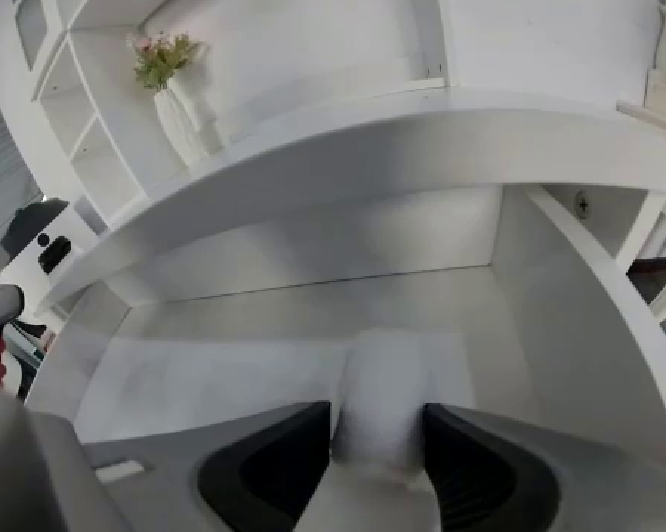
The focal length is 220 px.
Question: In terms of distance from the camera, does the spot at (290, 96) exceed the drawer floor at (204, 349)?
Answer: Yes.

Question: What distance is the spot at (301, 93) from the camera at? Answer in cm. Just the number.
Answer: 52.3

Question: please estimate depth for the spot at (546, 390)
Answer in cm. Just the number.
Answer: 6.9

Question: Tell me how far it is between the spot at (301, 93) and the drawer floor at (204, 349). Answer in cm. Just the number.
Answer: 60.9

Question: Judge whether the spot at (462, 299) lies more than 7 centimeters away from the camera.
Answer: Yes.

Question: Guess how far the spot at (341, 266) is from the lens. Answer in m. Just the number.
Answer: 0.193

